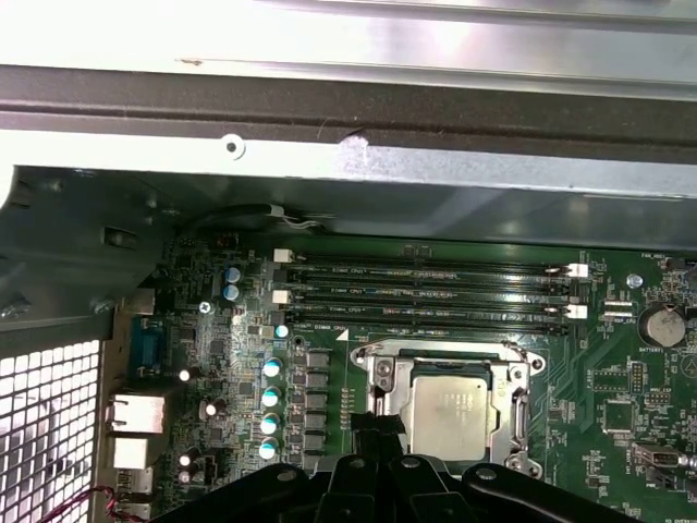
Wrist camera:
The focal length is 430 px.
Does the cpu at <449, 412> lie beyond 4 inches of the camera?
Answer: yes
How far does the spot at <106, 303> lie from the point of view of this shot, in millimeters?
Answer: 159 millimeters
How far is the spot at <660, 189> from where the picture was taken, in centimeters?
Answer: 8.1 centimeters
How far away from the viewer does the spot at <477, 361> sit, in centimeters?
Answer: 22.4 centimeters
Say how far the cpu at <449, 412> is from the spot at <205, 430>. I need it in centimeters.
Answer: 12.7 centimeters
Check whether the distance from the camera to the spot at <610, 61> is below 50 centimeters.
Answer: yes
